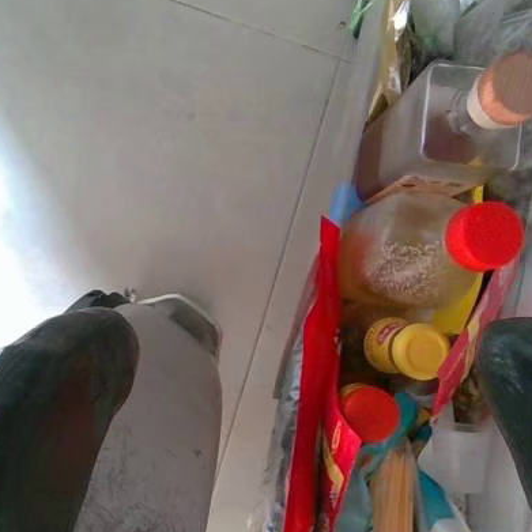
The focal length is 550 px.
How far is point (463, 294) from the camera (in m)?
0.371
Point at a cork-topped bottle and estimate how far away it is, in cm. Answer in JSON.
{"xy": [514, 90], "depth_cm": 29.3}
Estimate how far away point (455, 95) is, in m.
0.339
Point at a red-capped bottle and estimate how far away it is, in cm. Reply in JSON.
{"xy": [483, 234], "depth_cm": 30.8}
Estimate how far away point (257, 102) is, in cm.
64.3
